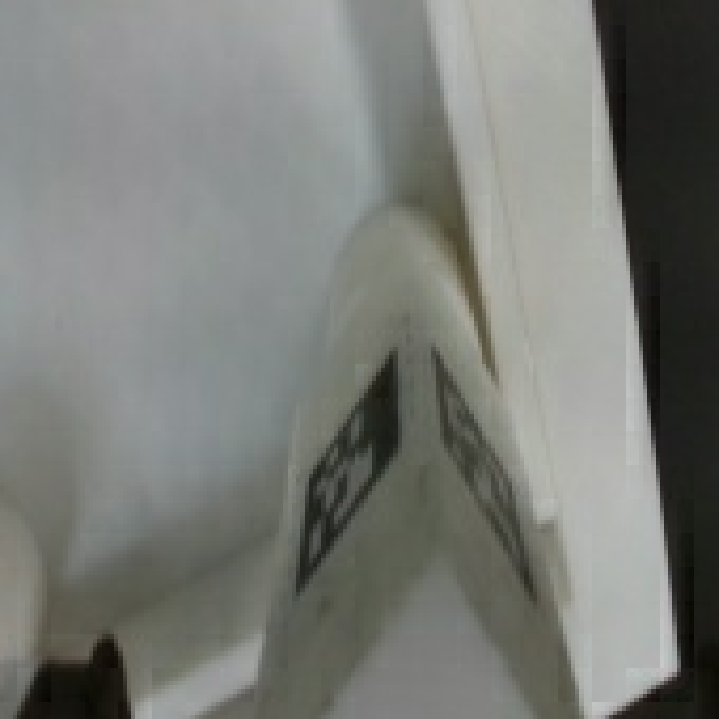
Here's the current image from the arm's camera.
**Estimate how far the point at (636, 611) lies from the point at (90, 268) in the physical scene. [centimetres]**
I'd say 13.4 centimetres.

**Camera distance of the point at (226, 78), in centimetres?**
Approximately 15.1 centimetres.

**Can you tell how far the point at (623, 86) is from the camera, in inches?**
Roughly 6.0 inches.

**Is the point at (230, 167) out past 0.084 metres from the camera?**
Yes

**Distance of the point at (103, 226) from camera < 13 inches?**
Yes

